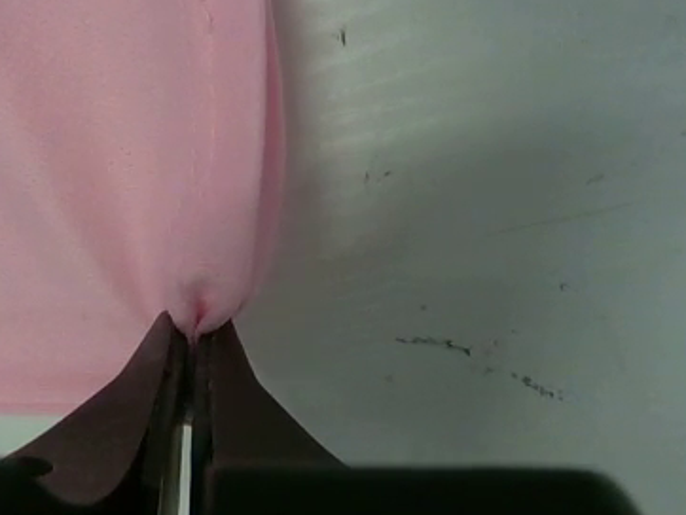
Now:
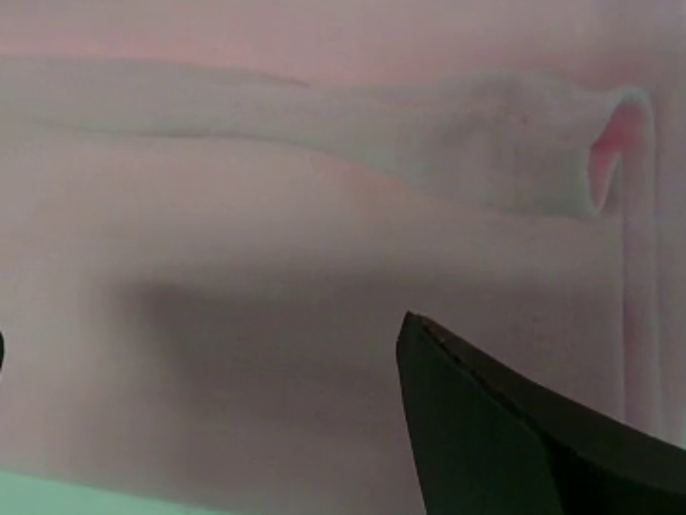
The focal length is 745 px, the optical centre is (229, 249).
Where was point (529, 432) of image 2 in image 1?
on the gripper
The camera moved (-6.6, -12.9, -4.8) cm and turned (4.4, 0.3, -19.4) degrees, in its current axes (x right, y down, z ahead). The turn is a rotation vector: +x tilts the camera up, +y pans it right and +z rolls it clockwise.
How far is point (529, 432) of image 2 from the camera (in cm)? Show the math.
Same point in image 1: it moves with the camera, so can't triangulate
Depth ≈ 8.8 cm
